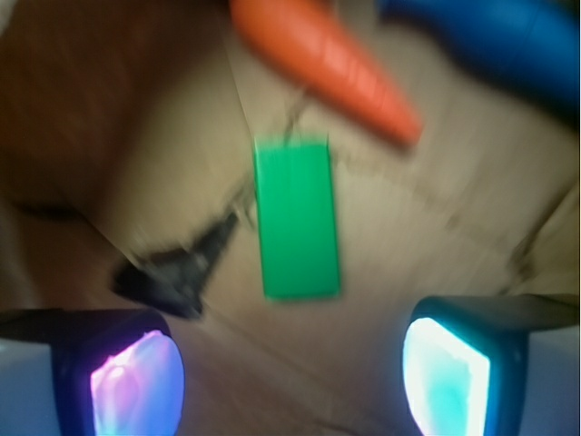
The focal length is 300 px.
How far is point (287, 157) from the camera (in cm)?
11.8
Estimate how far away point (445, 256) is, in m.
0.120
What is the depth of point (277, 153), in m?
0.118
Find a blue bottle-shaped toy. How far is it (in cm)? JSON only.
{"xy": [521, 43], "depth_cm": 9.2}
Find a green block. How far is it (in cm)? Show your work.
Pixel: (293, 176)
Edges: (290, 139), (302, 298)
Apparent size = √((302 - 290)² + (298 - 139)²) = 159 px
True size ≈ 6.2 cm
Depth = focal length × true size / apparent size = 300 × 6.2 / 159 = 11.7 cm
